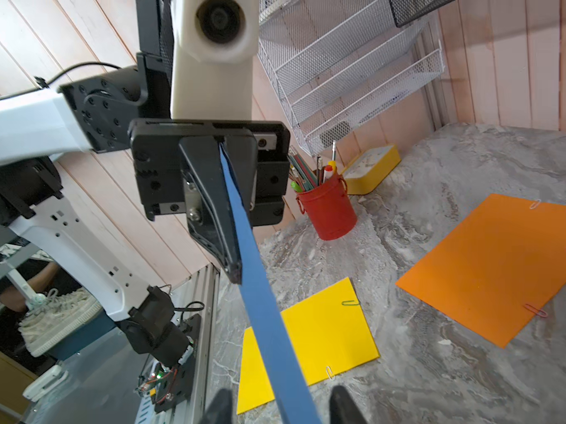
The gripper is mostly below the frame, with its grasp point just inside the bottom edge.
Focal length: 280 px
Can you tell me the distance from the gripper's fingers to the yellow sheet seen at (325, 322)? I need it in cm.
35cm.
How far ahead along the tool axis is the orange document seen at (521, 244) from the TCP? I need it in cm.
26cm.
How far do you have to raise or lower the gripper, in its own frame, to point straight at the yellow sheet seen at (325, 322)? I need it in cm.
Down by 20cm.
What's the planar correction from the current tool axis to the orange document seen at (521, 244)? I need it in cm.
Right by 30cm, down by 7cm.
